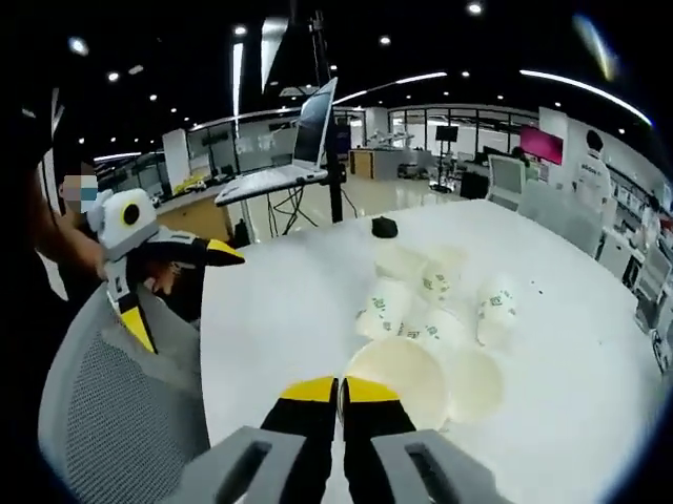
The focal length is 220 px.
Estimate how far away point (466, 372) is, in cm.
14.2
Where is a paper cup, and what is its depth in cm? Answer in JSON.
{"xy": [380, 320], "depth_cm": 23.2}
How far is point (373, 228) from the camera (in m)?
0.555
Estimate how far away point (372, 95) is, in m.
4.393
